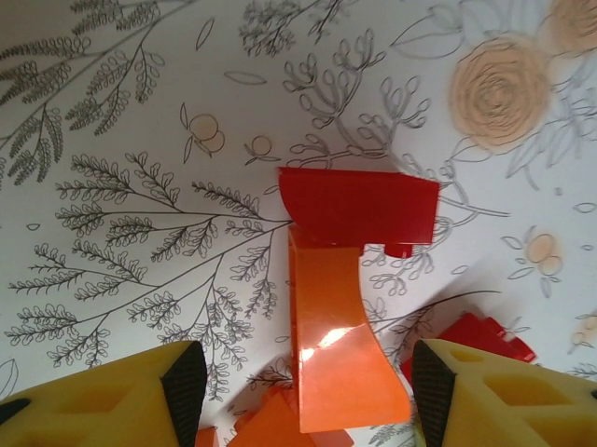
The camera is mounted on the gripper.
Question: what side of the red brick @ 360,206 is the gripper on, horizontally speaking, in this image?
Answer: Left

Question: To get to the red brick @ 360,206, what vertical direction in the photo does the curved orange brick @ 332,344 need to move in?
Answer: Up

